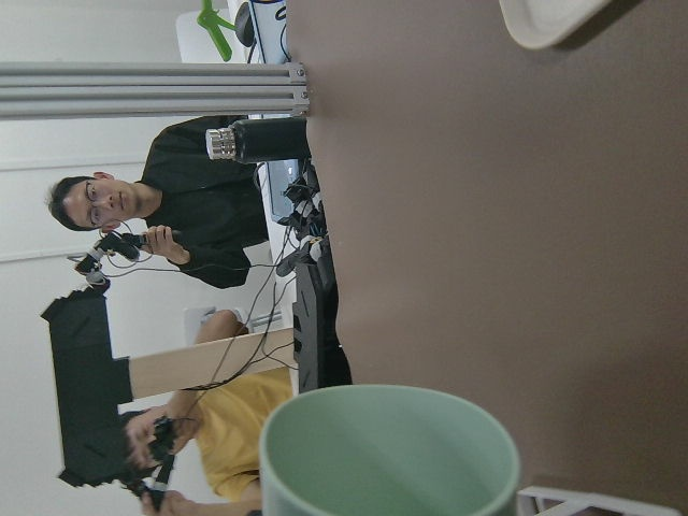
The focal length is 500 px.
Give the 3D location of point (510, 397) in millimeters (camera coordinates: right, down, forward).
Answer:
(135, 111, 407)

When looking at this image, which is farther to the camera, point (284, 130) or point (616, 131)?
point (284, 130)

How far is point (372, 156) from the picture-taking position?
1.862 ft

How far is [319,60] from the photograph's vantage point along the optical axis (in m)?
0.666

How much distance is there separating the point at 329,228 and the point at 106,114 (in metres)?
0.317

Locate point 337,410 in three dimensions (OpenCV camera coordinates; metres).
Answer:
(-0.003, 0.052, 0.174)

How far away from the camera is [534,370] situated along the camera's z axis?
37.8 centimetres

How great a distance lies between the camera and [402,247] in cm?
53.2

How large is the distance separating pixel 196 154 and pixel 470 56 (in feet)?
4.844

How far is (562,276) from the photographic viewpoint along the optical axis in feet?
1.124

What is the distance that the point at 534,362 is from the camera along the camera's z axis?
0.377 m

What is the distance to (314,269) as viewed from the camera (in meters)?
0.753

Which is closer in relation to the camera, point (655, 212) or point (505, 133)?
point (655, 212)

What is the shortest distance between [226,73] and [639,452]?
62.1 centimetres

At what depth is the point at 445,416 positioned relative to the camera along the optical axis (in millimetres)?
168

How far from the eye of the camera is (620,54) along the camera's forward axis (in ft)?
0.926

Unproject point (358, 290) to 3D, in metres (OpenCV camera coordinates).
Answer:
(0.018, 0.039, 0.649)

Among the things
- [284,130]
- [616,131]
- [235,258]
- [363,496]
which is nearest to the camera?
[363,496]

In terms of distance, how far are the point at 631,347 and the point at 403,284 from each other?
26.6 cm

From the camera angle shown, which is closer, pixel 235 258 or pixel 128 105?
pixel 128 105

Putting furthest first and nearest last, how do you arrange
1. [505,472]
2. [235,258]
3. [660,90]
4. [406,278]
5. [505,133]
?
[235,258], [406,278], [505,133], [660,90], [505,472]

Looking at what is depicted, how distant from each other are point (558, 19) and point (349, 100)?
0.314 m

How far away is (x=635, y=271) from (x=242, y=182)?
1563mm
